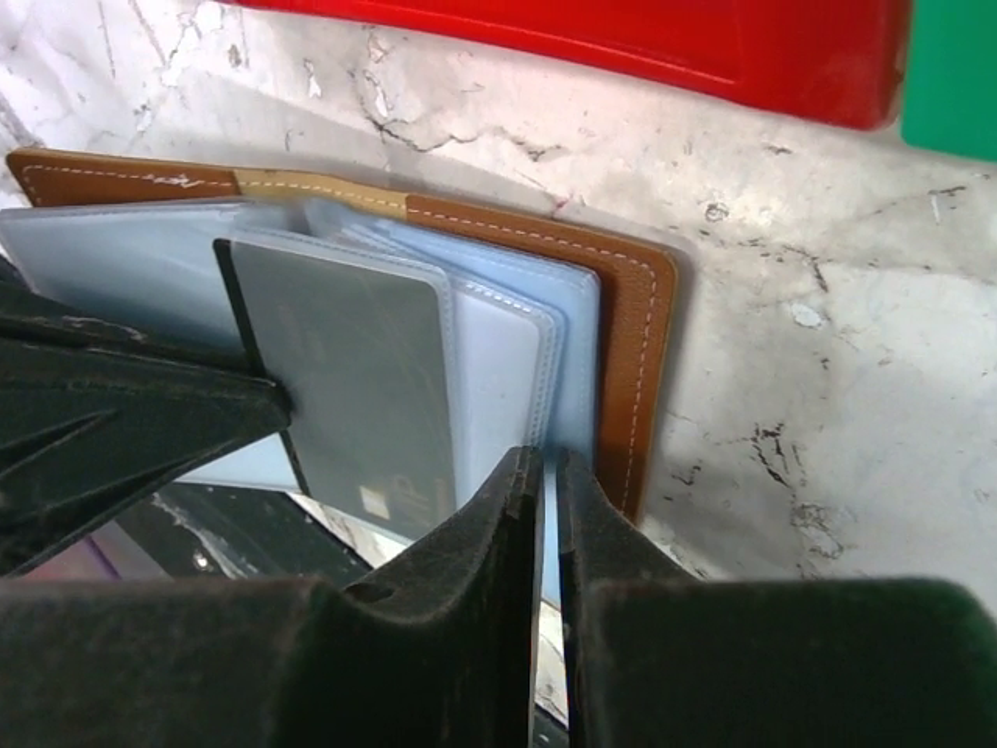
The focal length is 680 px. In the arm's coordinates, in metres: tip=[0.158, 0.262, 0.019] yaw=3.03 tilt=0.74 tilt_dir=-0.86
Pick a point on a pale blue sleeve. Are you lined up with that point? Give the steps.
Pale blue sleeve: at (570, 376)
Where the gripper would land if lowered vertically: (575, 445)
Error right in the picture ≈ 0.007 m
Error up in the picture ≈ 0.022 m
Picture right, in the arm's axes = (cos(yaw), sin(yaw)) = (cos(3.03), sin(3.03)) = (-0.994, 0.111)
Picture up, in the arm's axes = (-sin(yaw), cos(yaw)) = (-0.111, -0.994)
Move = error right * picture right + error up * picture up = 0.007 * (-0.994, 0.111) + 0.022 * (-0.111, -0.994) = (-0.009, -0.021) m
Target = tip + move = (0.158, 0.262) + (-0.009, -0.021) = (0.149, 0.241) m
Distance to move = sqrt((-0.009)^2 + (-0.021)^2) = 0.023 m
Lined up (within 0.02 m)? 0.023 >= 0.02, so no
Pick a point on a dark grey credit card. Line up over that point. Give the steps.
Dark grey credit card: at (352, 376)
Where the gripper would land if lowered vertically: (575, 445)
Error right in the picture ≈ -0.048 m
Error up in the picture ≈ 0.014 m
Picture right, in the arm's axes = (cos(yaw), sin(yaw)) = (cos(3.03), sin(3.03)) = (-0.994, 0.111)
Picture up, in the arm's axes = (-sin(yaw), cos(yaw)) = (-0.111, -0.994)
Move = error right * picture right + error up * picture up = -0.048 * (-0.994, 0.111) + 0.014 * (-0.111, -0.994) = (0.046, -0.019) m
Target = tip + move = (0.158, 0.262) + (0.046, -0.019) = (0.204, 0.243) m
Distance to move = sqrt(0.046^2 + (-0.019)^2) = 0.050 m
Lined up before moving (within 0.02 m)? 0.050 >= 0.02, so no
